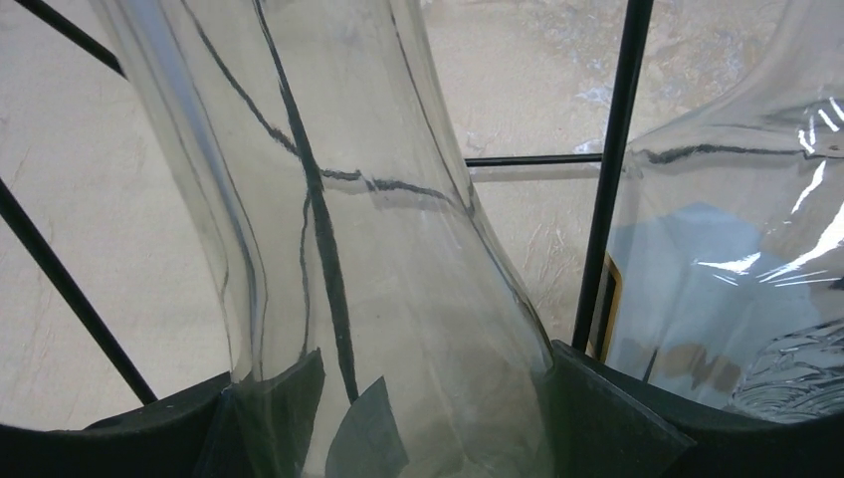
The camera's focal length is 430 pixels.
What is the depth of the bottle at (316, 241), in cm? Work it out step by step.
Physical size ≈ 17.3 cm
Edge pixels: (214, 276), (473, 188)
Size in the image = sqrt((473 - 214)^2 + (276 - 188)^2) = 274 px
Distance from the camera = focal length * physical size / size in the image = 430 * 17.3 / 274 = 27.1 cm
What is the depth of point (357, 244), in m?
0.268
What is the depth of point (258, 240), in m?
0.273
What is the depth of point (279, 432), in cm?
12.1
